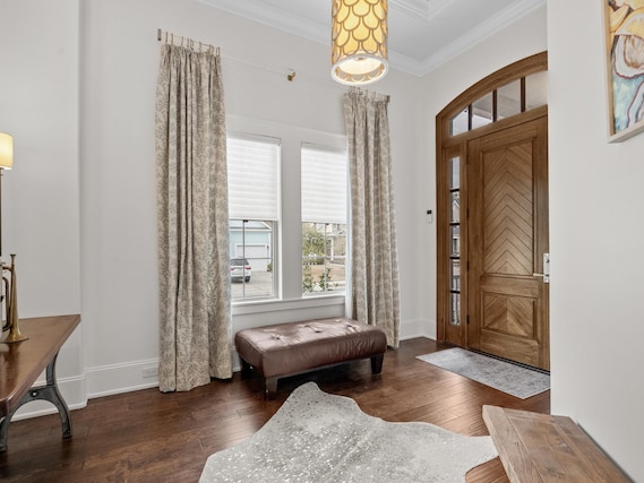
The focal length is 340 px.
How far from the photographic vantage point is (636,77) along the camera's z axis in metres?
0.90

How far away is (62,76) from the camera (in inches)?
96.9

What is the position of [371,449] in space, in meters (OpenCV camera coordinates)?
(0.29, 1.22, 2.01)

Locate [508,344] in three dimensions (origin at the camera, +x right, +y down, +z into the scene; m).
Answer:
(1.93, 1.07, 3.64)

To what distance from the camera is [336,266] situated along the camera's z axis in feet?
13.1

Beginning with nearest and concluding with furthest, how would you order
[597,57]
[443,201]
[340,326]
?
1. [597,57]
2. [340,326]
3. [443,201]

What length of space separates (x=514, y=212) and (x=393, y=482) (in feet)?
9.39

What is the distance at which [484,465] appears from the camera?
6.30 feet

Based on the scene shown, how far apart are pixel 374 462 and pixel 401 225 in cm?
297

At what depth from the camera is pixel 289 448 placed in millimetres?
2013

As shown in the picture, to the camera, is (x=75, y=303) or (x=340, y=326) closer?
(x=75, y=303)

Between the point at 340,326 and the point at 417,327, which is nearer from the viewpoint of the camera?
the point at 340,326

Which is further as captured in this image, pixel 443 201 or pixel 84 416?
pixel 443 201

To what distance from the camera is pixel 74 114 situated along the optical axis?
249 centimetres

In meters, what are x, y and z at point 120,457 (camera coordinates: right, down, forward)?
(-1.16, 1.24, 1.92)

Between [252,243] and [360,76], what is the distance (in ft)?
6.31

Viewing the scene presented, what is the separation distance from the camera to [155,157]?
9.46 ft

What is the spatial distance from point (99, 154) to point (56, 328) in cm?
149

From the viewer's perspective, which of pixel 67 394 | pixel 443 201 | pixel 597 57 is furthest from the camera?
pixel 443 201

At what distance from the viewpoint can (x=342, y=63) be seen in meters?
2.02

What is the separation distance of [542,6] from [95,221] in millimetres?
4444

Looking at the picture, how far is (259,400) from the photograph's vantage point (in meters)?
2.66

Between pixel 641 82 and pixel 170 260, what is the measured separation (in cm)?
287
